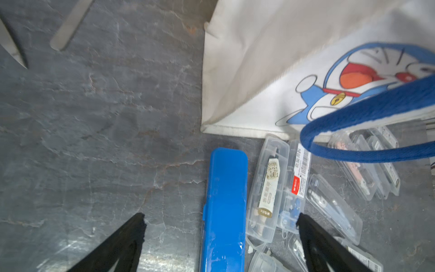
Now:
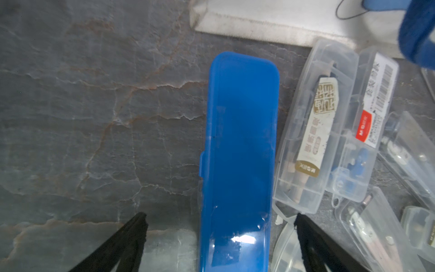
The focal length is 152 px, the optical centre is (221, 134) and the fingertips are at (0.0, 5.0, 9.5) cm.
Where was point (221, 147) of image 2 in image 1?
[216, 200]
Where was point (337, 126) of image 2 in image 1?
[280, 186]
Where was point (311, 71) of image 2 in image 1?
[264, 154]
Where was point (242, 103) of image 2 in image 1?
[228, 175]
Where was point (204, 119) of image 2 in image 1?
[205, 182]
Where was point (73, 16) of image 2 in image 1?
[139, 128]
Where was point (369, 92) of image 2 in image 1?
[296, 165]
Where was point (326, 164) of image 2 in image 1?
[276, 209]
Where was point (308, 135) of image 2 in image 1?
[264, 192]
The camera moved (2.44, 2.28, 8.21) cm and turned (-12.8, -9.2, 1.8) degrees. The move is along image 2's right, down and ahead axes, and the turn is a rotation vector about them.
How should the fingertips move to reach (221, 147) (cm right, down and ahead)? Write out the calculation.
Same point in image 1: (216, 200)
Lens distortion: small
With the camera's turn undone = (216, 200) rotated by (12.8, 9.2, -1.8) degrees = (242, 163)
Parallax in x = 242 − 221 = 21 px
Pixels from centre = 242 − 221 = 21 px
Depth = (focal length × move right − pixels from centre × move ahead) / parallax = (152 × 2.44 − 21 × 8.21) / 21 = (370.88 − 172.41) / 21 = 198.47 / 21 = 9.5 cm
Right of the camera = (x − centre x) × depth / focal length = (221 − 221) × 9.5 / 152 = 0.0 cm
Down from the camera = (y − centre y) × depth / focal length = (147 − 134) × 9.5 / 152 = 0.8 cm
Offset = (right, down, depth) − fingertips = (0.0, 0.8, 9.5) − (0.0, 5.0, 9.5) = (0.0, -4.2, 0.0) cm
If I closed now, would that point be between the fingertips? no
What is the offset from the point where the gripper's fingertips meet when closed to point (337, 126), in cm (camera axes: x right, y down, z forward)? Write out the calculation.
Same point in image 1: (280, 186)
Lens distortion: small
With the camera's turn undone = (280, 186) rotated by (12.8, 9.2, -1.8) degrees = (308, 150)
Parallax in x = 308 − 337 = -29 px
Pixels from centre = 308 − 221 = 87 px
Depth = (focal length × move right − pixels from centre × move ahead) / parallax = (152 × 2.44 − 87 × 8.21) / (-29) = (370.88 − 714.27) / (-29) = -343.39 / (-29) = 11.8 cm
Right of the camera = (x − centre x) × depth / focal length = (337 − 221) × 11.8 / 152 = 9.0 cm
Down from the camera = (y − centre y) × depth / focal length = (126 − 134) × 11.8 / 152 = -0.6 cm
Offset = (right, down, depth) − fingertips = (9.0, -0.6, 11.8) − (0.0, 5.0, 9.5) = (9.0, -5.6, 2.3) cm
If I closed now, would that point be between the fingertips? no
